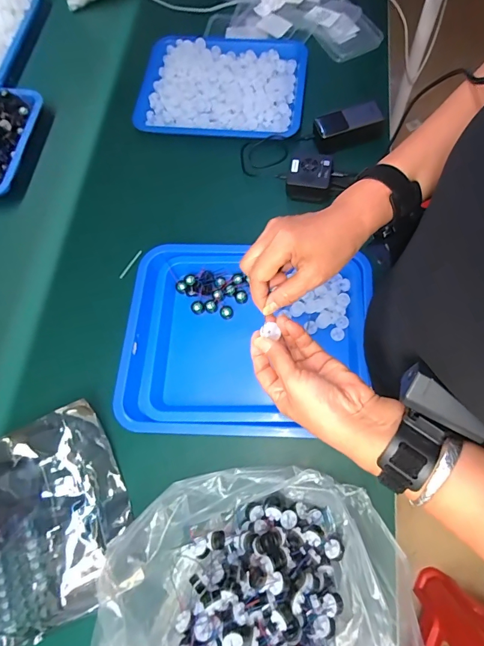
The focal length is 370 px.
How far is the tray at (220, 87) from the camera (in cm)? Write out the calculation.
Endpoints: (141, 84), (304, 91)
Real size: about 32.9 cm
Size in the image = sqrt((304 - 141)^2 + (91 - 84)^2) = 163 px
Depth = focal length * real size / size in the image = 370 * 32.9 / 163 = 74.7 cm
